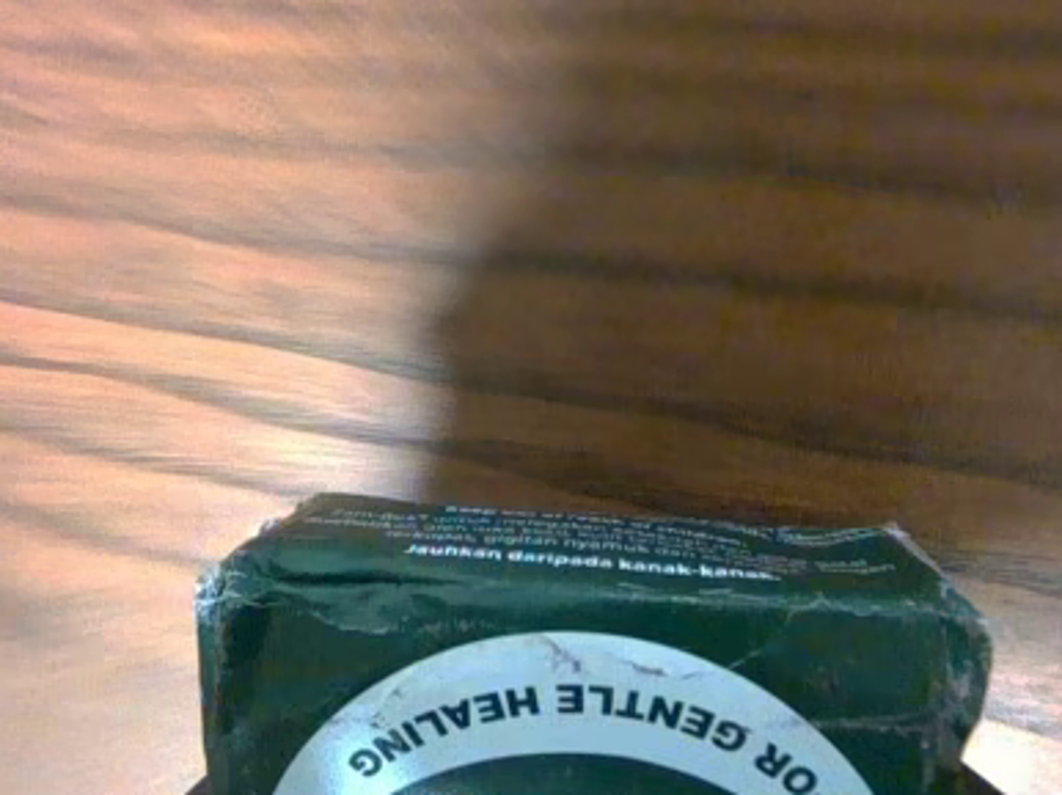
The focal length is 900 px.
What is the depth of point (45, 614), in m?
0.145
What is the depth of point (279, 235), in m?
0.114
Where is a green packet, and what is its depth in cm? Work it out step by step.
Location: (584, 730)
Opposite edges: (207, 742), (961, 742)
Span in the image = 961 − 207 = 754 px
Real span ≈ 6.1 cm
Distance = focal length × real span / span in the image = 900 × 6.1 / 754 = 7.3 cm
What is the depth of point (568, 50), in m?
0.099
